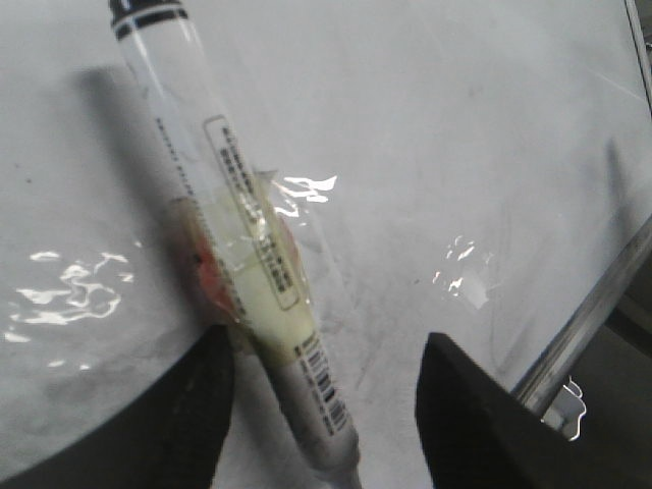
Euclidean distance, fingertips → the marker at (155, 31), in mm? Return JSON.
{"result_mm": 79}
